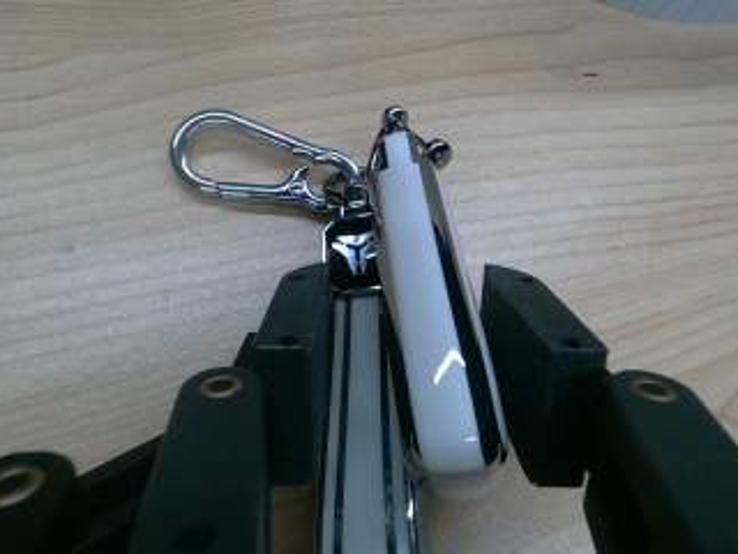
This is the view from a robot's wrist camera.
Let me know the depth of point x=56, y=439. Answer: Approx. 3.7 in.
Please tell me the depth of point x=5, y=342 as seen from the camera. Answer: Approx. 3.9 in.
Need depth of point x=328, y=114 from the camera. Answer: Approx. 5.4 in.
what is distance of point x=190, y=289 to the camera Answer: Approx. 4.4 in.
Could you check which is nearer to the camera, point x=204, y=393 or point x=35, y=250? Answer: Point x=204, y=393.
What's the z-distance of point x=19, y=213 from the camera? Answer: Approx. 4.3 in.
